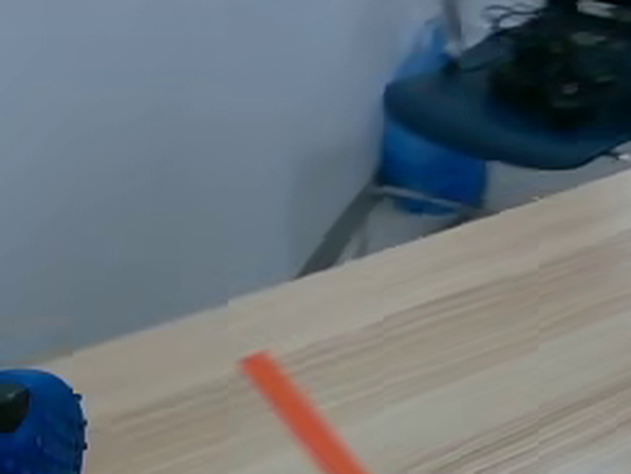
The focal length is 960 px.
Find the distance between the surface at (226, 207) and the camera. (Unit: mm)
1461
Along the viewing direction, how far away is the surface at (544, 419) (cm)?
52.1
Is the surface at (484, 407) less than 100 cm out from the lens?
yes
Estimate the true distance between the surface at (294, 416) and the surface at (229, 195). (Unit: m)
0.945
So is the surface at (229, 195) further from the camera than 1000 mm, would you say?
yes
